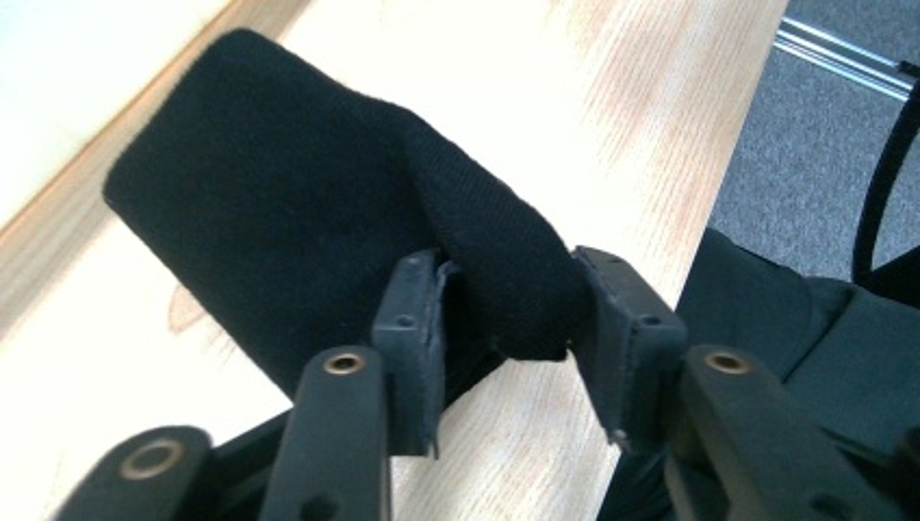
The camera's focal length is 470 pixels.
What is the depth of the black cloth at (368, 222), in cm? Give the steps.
Physical size ≈ 5.9 cm
Edge pixels: (256, 362), (439, 136)
Size in pixels = sqrt((439 - 256)^2 + (362 - 136)^2) = 291 px
Depth = focal length * physical size / size in pixels = 470 * 5.9 / 291 = 9.5 cm
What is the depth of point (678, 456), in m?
0.07
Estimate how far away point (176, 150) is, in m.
0.09
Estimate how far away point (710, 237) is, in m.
0.23
